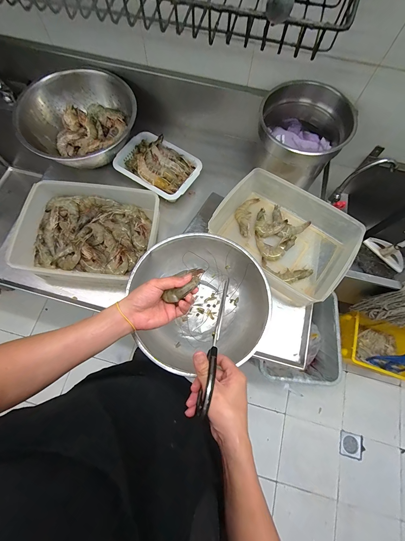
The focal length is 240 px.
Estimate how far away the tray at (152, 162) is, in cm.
71.1
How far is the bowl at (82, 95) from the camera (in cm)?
74.2
